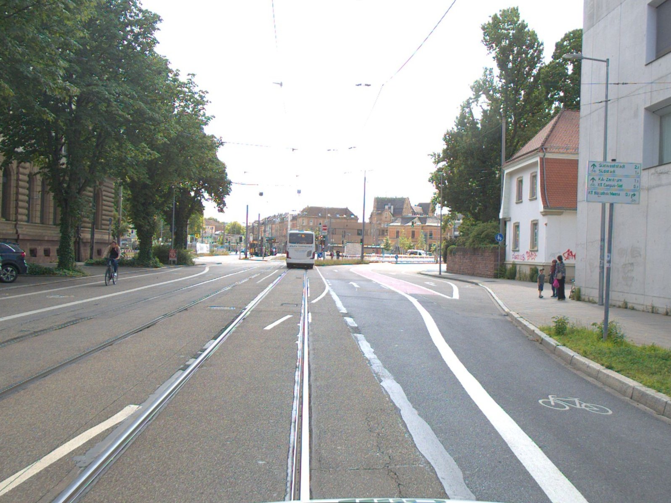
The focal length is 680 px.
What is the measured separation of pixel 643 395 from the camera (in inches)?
326

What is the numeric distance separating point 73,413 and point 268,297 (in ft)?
50.0

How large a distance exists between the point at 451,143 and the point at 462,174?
3599 millimetres

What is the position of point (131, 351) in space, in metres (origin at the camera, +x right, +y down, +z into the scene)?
(-2.95, 1.38, 9.91)

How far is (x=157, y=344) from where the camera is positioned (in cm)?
1065

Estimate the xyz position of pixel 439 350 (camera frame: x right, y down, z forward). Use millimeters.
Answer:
(1813, 1644, 11788)

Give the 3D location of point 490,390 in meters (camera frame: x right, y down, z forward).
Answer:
(1.87, 1.59, 8.09)

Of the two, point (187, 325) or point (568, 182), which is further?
point (568, 182)

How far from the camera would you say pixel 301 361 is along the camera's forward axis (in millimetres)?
9718

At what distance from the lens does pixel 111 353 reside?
31.9 feet

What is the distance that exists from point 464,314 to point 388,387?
1240 centimetres

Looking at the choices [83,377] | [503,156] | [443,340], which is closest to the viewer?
[83,377]

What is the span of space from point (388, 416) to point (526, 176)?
42.1 meters

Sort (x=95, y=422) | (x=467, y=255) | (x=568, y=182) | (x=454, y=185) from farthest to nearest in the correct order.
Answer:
(x=454, y=185)
(x=467, y=255)
(x=568, y=182)
(x=95, y=422)

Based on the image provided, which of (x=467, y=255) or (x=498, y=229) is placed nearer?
(x=498, y=229)

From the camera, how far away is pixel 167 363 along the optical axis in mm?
9129

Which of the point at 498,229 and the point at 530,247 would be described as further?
the point at 498,229

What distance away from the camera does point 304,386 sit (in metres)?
8.04

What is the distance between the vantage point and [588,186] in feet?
41.2

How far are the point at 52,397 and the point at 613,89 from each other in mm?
22930

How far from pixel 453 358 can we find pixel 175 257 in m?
48.4

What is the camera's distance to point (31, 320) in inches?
537

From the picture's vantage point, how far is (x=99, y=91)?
27.7 metres
